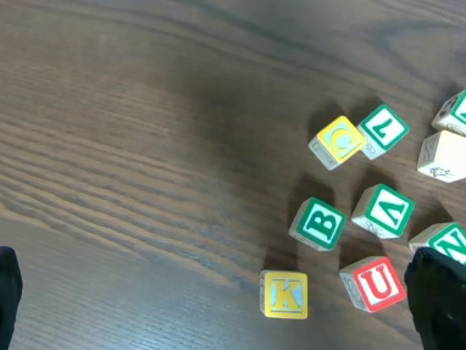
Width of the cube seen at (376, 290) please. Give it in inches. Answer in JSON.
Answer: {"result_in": 1.5}
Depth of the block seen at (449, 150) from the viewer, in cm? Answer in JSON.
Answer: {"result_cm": 30.8}
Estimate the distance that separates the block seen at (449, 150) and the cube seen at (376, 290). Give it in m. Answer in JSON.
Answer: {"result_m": 0.124}
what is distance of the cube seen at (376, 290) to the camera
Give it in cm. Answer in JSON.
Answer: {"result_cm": 27.8}
